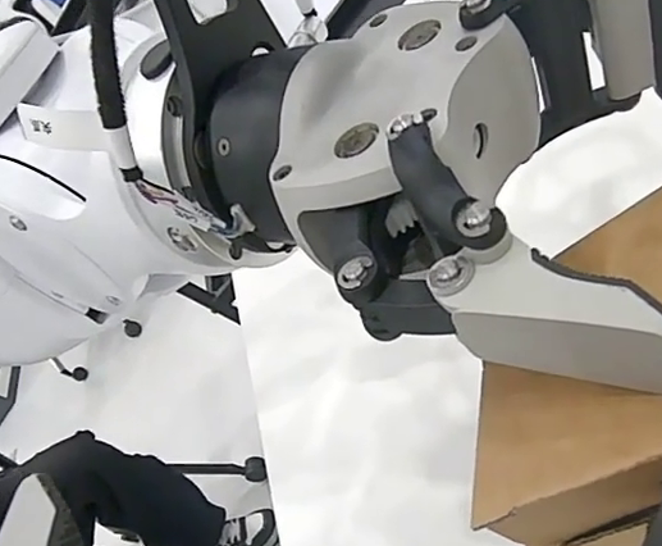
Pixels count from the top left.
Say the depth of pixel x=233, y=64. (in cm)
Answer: Roughly 20.9 centimeters.
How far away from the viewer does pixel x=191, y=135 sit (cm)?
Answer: Roughly 20.3 centimeters.
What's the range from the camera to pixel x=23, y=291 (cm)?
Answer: Roughly 30.9 centimeters.
